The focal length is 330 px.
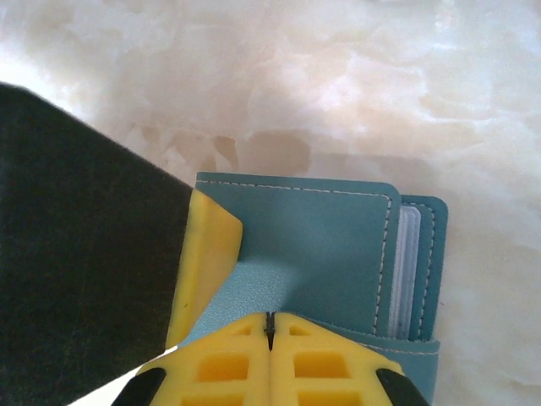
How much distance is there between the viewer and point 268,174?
12.5cm

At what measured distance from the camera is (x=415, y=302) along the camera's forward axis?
3.76 inches

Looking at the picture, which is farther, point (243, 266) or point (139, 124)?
point (139, 124)

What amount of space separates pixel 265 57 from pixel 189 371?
0.111 m

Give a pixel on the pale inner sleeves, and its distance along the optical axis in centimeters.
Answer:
(409, 271), 9.5 centimeters

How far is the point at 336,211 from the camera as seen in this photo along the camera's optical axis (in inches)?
3.74

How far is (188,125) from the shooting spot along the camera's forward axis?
137mm

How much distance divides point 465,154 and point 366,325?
0.202 feet

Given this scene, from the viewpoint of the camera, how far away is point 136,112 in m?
0.146

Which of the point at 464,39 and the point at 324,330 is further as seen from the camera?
the point at 464,39

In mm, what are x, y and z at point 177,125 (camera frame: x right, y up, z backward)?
(-39, 34, -139)

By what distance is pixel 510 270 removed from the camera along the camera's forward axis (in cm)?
9.8

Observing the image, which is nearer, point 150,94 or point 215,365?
point 215,365

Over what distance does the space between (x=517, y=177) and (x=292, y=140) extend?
2.83 inches

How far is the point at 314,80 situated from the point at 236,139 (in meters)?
0.036

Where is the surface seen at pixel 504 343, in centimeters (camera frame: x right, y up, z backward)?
(6.9, -4.1, -9.7)

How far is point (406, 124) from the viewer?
0.361 ft

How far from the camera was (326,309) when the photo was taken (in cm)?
9.4
